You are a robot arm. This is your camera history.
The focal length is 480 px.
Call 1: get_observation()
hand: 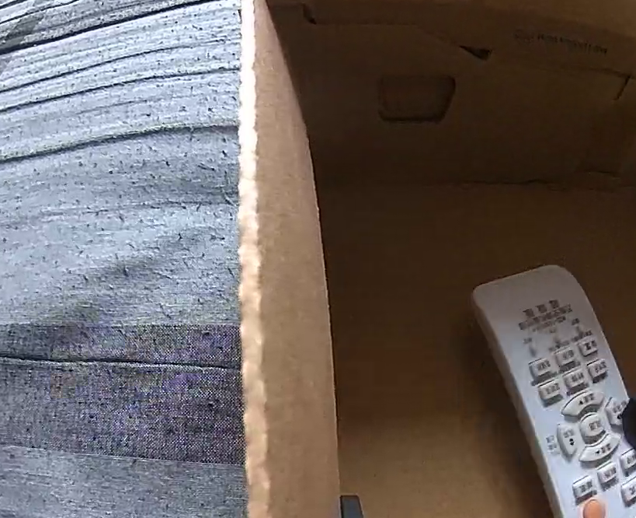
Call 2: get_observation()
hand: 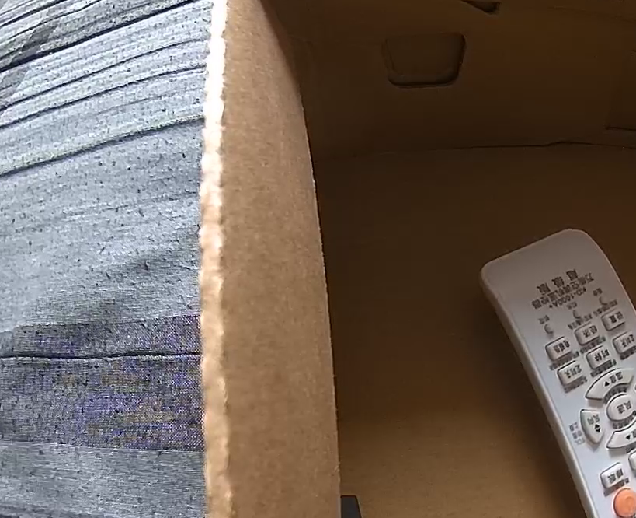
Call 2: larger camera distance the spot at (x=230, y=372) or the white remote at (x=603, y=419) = The white remote at (x=603, y=419).
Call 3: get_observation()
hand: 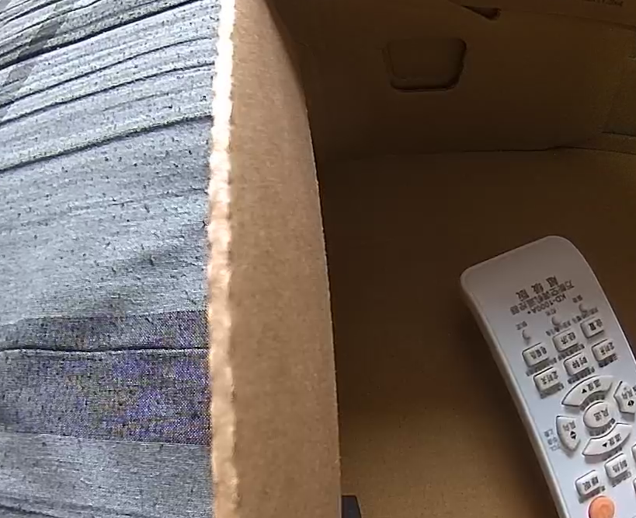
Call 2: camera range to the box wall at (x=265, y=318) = 2.8 inches.
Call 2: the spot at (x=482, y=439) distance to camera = 5.8 inches.
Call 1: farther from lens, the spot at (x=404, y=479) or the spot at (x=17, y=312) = The spot at (x=17, y=312).
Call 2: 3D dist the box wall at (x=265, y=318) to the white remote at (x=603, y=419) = 4.7 inches.
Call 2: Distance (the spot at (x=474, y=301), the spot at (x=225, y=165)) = 4.9 inches.
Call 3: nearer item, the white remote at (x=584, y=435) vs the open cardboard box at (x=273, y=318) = The open cardboard box.
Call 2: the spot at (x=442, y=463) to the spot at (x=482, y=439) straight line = 0.7 inches.
